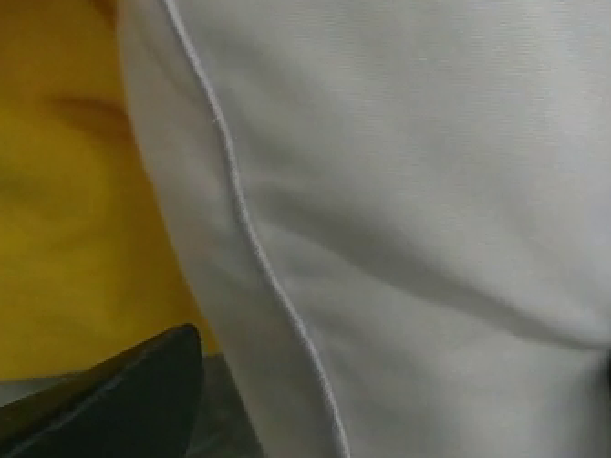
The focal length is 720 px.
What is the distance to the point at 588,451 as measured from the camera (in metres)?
0.130

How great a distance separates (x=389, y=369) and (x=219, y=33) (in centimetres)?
6.1

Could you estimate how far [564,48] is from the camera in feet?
0.388

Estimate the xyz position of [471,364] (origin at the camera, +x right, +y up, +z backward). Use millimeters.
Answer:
(29, -24, -124)

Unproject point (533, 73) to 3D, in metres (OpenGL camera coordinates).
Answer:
(0.038, 0.026, -0.117)

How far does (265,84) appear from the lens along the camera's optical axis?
0.115 meters

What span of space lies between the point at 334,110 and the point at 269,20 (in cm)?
1.7

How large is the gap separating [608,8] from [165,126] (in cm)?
7.8

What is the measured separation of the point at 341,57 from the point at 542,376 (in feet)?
0.220

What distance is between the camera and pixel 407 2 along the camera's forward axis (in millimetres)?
113

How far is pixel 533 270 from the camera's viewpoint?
0.123 metres

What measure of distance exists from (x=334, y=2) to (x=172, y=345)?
0.225 ft

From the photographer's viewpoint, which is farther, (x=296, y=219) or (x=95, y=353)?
(x=95, y=353)

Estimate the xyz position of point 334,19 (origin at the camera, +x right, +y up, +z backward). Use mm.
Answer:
(5, 33, -114)

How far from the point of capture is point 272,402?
0.436 ft

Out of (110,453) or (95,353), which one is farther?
(95,353)

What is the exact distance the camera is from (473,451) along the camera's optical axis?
125mm

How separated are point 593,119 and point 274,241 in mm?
60

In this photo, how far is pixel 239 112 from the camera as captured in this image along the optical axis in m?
0.116

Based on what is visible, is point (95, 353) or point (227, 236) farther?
point (95, 353)

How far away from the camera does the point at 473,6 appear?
11.4 centimetres
